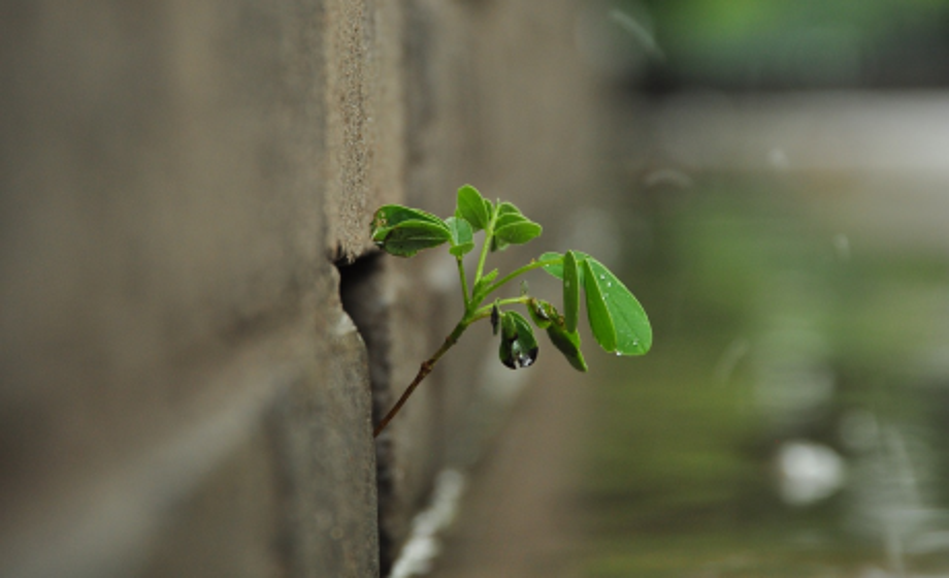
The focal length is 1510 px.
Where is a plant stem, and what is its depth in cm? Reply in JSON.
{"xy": [423, 372], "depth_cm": 33.4}
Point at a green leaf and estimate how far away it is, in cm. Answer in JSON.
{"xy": [615, 312], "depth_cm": 31.5}
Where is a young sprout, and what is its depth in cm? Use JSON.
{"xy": [510, 325], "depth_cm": 31.9}
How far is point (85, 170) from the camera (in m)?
0.226
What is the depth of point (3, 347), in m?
0.215
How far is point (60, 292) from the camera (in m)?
0.223
